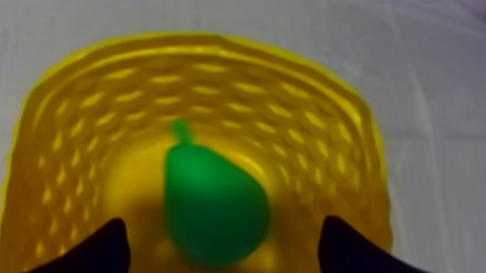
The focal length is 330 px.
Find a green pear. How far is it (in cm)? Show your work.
Pixel: (213, 206)
Endpoints: (164, 171), (256, 248)
Size in the image = sqrt((256 - 164)^2 + (248 - 171)^2) = 120 px
Physical size ≈ 8.4 cm
Distance = focal length * physical size / size in the image = 330 * 8.4 / 120 = 23.1 cm
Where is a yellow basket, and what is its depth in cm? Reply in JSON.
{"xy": [196, 46], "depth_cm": 16.3}
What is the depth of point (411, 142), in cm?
28.1
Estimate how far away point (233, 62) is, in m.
0.173
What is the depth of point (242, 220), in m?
0.226
